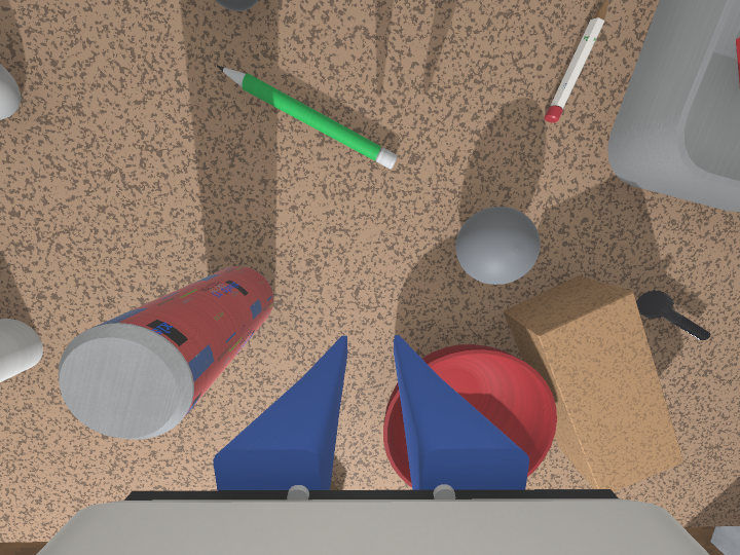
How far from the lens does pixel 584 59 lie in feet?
0.703

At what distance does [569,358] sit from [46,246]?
405 millimetres

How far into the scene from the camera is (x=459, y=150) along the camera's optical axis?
0.233m

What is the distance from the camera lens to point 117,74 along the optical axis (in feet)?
0.697

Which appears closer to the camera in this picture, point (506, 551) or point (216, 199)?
point (506, 551)

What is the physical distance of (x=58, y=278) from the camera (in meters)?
0.241

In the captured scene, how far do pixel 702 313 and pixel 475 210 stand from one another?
0.768ft

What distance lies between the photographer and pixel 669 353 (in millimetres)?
280

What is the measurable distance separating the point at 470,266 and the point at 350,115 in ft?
0.465

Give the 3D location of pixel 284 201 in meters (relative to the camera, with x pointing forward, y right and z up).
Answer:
(0.236, -0.067, 0.059)

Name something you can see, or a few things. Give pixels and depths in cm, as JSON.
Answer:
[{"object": "pencil", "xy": [577, 64], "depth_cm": 21.5}, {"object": "bowl", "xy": [491, 395], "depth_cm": 27.5}, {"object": "ball", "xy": [497, 245], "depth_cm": 19.5}, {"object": "can", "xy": [161, 354], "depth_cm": 11.9}, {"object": "box", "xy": [598, 380], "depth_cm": 22.1}, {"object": "marker", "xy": [311, 117], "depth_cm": 21.4}]

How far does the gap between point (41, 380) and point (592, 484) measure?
0.476m

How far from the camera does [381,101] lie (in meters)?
0.223

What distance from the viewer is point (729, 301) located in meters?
0.271

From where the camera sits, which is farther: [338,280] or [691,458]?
[691,458]

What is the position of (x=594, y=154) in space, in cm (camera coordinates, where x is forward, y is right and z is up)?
(23.8, 17.7, 9.7)

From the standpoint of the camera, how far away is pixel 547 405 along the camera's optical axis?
0.764ft

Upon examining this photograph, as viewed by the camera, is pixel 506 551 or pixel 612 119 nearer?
pixel 506 551
